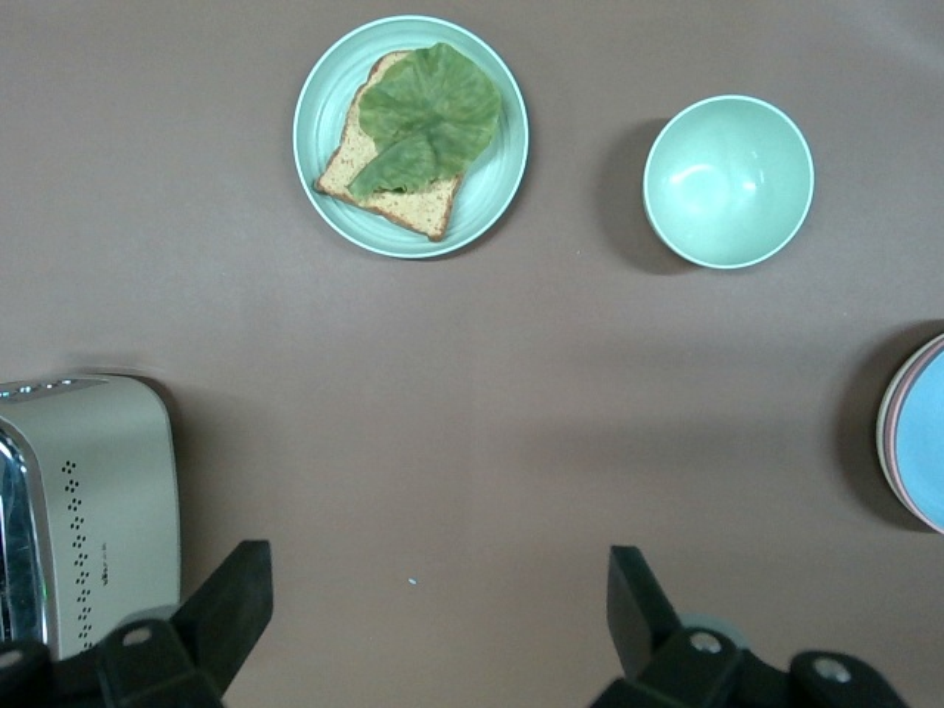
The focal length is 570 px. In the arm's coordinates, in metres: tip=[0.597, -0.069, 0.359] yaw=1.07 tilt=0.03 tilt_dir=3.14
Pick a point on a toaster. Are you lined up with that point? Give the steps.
Toaster: at (90, 516)
Where the gripper would land: (471, 403)
Error right in the image ≈ -0.269 m
Error up in the image ≈ -0.058 m
Image right, in the arm's axes = (cos(yaw), sin(yaw)) = (cos(1.07), sin(1.07)) = (0.480, 0.877)
Image up, in the arm's axes = (-sin(yaw), cos(yaw)) = (-0.877, 0.480)
Move = error right * image right + error up * image up = -0.269 * (0.480, 0.877) + (-0.058) * (-0.877, 0.480) = (-0.078, -0.264) m
Goal = tip + move = (0.597, -0.069) + (-0.078, -0.264) = (0.519, -0.333) m
Distance to move = sqrt((-0.078)^2 + (-0.264)^2) = 0.275 m
Lined up (within 0.02 m)? 0.275 >= 0.02, so no
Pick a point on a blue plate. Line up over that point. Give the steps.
Blue plate: at (490, 185)
Where the gripper would land: (471, 403)
Error right in the image ≈ 0.020 m
Error up in the image ≈ 0.192 m
Image right, in the arm's axes = (cos(yaw), sin(yaw)) = (cos(1.07), sin(1.07)) = (0.480, 0.877)
Image up, in the arm's axes = (-sin(yaw), cos(yaw)) = (-0.877, 0.480)
Move = error right * image right + error up * image up = 0.020 * (0.480, 0.877) + 0.192 * (-0.877, 0.480) = (-0.159, 0.110) m
Goal = tip + move = (0.597, -0.069) + (-0.159, 0.110) = (0.438, 0.041) m
Distance to move = sqrt((-0.159)^2 + 0.110^2) = 0.193 m
Lined up already (within 0.02 m)? 0.193 >= 0.02, so no
